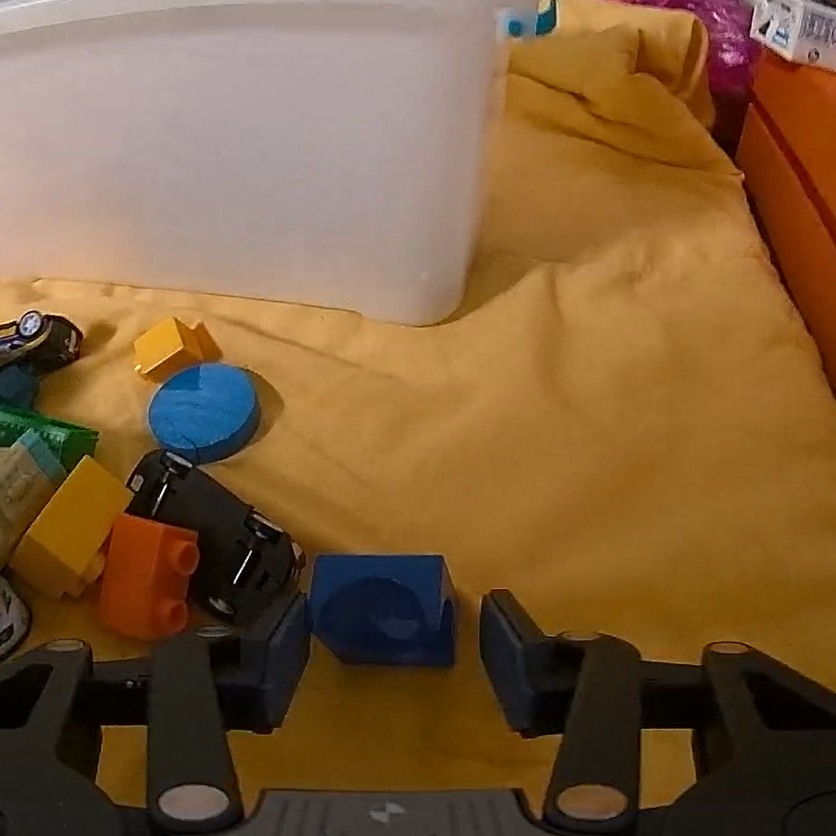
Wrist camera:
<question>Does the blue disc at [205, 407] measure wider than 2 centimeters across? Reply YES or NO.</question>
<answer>YES</answer>
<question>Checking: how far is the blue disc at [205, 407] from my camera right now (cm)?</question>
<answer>22.5</answer>
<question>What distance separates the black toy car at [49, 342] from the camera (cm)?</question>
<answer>22.9</answer>
